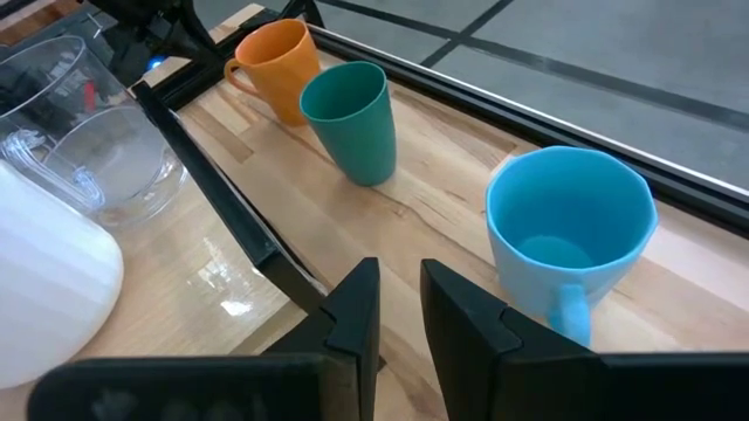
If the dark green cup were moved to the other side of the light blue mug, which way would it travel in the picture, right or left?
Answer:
right
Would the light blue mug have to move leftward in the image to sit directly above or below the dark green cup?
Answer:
yes
